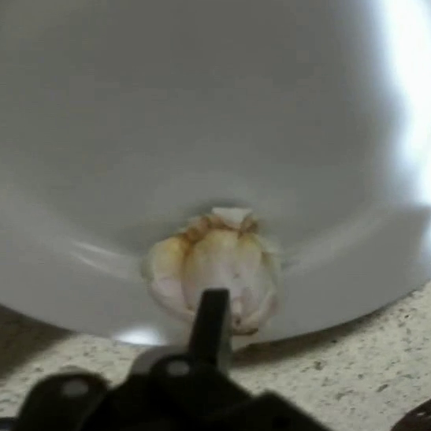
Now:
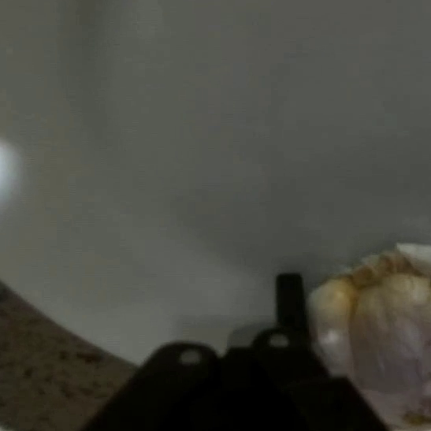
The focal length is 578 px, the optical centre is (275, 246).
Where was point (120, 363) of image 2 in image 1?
[4, 314]
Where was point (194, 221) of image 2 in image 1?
[54, 196]
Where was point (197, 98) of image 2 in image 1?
[49, 108]
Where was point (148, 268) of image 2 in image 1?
[19, 231]
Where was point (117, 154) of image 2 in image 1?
out of view
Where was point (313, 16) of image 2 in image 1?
[126, 58]
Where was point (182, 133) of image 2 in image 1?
[39, 132]
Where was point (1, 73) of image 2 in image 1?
out of view
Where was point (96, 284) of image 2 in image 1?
out of view
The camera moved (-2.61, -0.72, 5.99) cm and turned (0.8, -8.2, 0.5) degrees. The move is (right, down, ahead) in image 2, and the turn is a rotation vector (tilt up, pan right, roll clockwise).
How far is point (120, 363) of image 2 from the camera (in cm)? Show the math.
Same point in image 1: (4, 314)
Lens distortion: small
Without the rotation = (4, 314) rotated by (-0.8, 8.2, -0.5) degrees = (99, 320)
Parallax in y = 320 - 363 = -43 px
Pixels from centre = 320 - 246 = 74 px
Depth = (focal length * move down - pixels from centre * move ahead) / parallax = (578 * (-0.72) - 74 * 5.99) / (-43) = (-416.16 - 443.26) / (-43) = -859.42 / (-43) = 20.0 cm
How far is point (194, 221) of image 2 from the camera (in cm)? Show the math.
Same point in image 1: (54, 196)
Lens distortion: small
Without the rotation = (54, 196) rotated by (-0.8, 8.2, -0.5) degrees = (144, 208)
Parallax in x = 144 - 194 = -50 px
Pixels from centre = 144 - 275 = -131 px
Depth = (focal length * move right - pixels from centre * move ahead) / parallax = (578 * (-2.61) - (-131) * 5.99) / (-50) = (-1508.58 - (-784.69)) / (-50) = -723.89 / (-50) = 14.5 cm
